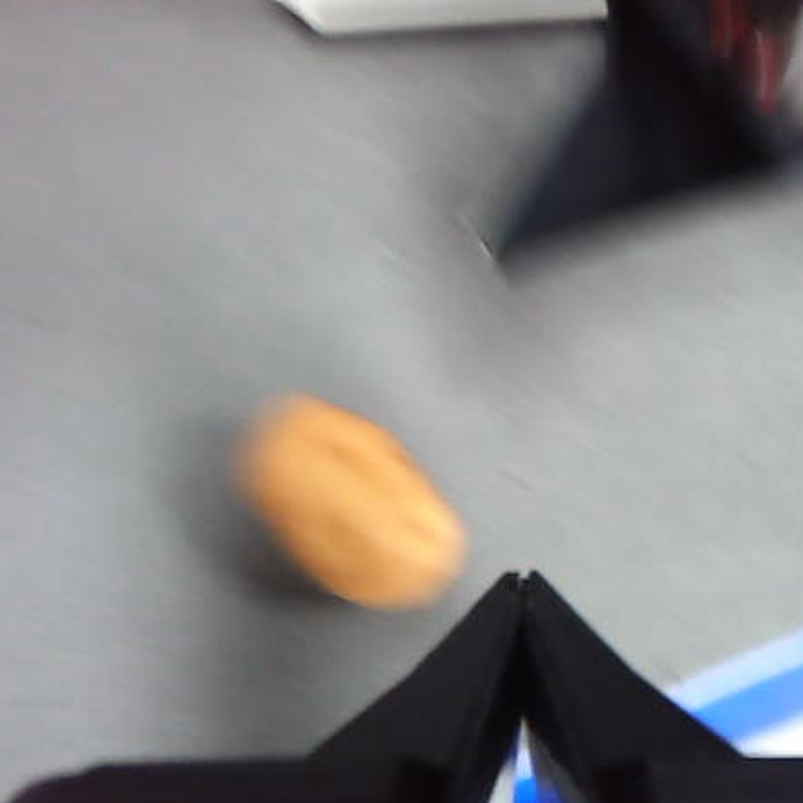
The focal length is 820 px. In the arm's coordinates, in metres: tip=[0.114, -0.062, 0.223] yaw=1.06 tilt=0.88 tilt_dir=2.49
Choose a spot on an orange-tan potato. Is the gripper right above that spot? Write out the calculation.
Orange-tan potato: pixel (349, 504)
Spot straight below the gripper: (426, 791)
Offset right in the image ~ -0.038 m
Offset up in the image ~ 0.092 m
Image right, in the arm's axes = (cos(yaw), sin(yaw)) = (cos(1.06), sin(1.06)) = (0.489, 0.872)
Image up, in the arm's axes = (-sin(yaw), cos(yaw)) = (-0.872, 0.489)
Move = offset right * image right + offset up * image up = -0.038 * (0.489, 0.872) + 0.092 * (-0.872, 0.489) = (-0.099, 0.012) m
New position = tip + move = (0.114, -0.062) + (-0.099, 0.012) = (0.015, -0.050) m
Length of the move = sqrt((-0.099)**2 + 0.012**2) = 0.100 m
Lined up (within 0.02 m)? 0.100 >= 0.02, so no
